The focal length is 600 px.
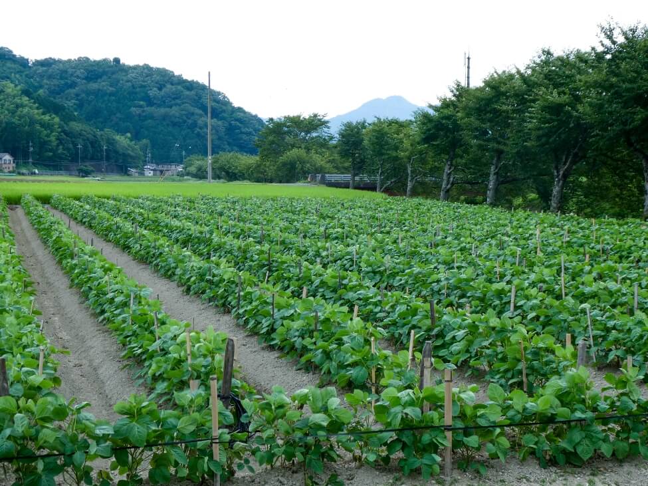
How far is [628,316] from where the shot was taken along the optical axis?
7.60 m

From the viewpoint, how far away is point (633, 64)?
26.5 m

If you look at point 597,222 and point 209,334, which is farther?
point 597,222

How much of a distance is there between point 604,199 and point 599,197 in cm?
37

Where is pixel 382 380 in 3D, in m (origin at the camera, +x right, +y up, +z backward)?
(0.53, -1.26, -5.52)

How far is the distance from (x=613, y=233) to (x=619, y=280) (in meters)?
8.44

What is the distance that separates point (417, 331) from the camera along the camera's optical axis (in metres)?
8.36

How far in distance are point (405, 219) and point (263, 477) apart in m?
18.9

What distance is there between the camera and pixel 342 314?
7539 millimetres

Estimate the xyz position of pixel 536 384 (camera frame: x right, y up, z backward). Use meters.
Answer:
(2.34, -1.56, -6.66)

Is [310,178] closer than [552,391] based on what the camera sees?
No

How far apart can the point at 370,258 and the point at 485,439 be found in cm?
780

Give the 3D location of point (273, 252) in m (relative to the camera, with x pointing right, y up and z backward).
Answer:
(-1.18, -0.22, -14.14)

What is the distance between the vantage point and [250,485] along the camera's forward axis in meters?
4.91

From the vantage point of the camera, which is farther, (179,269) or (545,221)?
(545,221)

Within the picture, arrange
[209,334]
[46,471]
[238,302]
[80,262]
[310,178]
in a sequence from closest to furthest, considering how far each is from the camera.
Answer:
[46,471], [209,334], [238,302], [80,262], [310,178]

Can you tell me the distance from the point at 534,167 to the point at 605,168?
179 inches

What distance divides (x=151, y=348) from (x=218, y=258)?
775 centimetres

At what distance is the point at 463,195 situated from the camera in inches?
2233

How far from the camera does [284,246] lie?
16047mm

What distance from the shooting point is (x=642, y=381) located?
751cm

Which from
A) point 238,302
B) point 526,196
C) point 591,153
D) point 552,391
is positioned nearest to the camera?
point 552,391

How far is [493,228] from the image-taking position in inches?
754
